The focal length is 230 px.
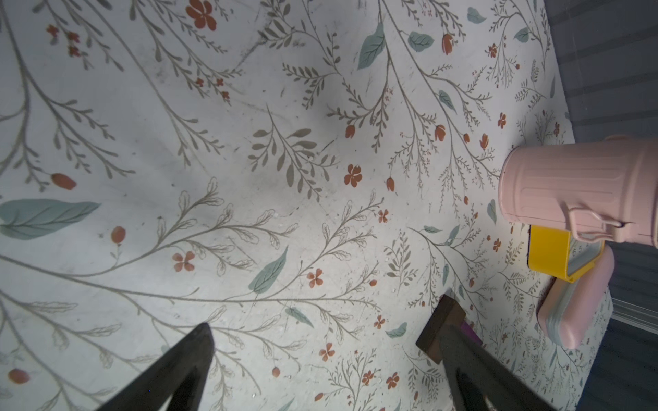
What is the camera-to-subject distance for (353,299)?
0.640ft

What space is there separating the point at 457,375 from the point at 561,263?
0.340 meters

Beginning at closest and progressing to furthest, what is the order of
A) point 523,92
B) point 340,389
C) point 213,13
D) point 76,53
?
point 76,53 → point 213,13 → point 340,389 → point 523,92

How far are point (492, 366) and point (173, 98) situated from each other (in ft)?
0.569

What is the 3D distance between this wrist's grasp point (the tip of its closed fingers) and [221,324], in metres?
0.088

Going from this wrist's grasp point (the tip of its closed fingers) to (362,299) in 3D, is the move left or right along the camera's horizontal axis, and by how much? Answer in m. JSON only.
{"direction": "right", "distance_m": 0.029}

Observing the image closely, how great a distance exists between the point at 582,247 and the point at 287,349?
439 mm

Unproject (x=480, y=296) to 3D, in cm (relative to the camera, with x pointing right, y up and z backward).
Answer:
(19.2, -10.6, -29.0)

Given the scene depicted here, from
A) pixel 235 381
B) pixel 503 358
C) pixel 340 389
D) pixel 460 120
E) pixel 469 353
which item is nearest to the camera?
pixel 469 353

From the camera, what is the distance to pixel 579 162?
0.223m

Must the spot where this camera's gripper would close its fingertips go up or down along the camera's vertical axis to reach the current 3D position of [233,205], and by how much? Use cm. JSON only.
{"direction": "up", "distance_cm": 5.1}

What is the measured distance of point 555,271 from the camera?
1.019 feet

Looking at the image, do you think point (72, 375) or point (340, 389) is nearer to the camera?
point (72, 375)

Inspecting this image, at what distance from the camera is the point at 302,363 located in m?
0.179

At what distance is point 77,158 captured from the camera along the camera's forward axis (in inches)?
4.25

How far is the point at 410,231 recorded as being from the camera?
217mm

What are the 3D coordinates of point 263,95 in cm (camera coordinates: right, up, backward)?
(-4.0, 6.4, -14.3)

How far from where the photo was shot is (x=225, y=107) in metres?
0.134

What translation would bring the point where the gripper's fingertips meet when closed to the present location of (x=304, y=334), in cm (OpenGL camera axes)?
(-1.8, -4.2, -8.2)

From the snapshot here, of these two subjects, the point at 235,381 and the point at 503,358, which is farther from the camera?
the point at 503,358

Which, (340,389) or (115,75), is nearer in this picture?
(115,75)

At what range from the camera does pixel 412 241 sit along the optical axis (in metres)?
0.220

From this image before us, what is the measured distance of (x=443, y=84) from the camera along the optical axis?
0.706 ft

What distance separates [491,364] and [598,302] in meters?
0.495

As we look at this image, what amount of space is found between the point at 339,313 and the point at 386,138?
140mm

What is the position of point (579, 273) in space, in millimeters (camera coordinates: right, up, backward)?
(358, -90, -328)

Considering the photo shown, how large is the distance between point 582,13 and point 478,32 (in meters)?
0.201
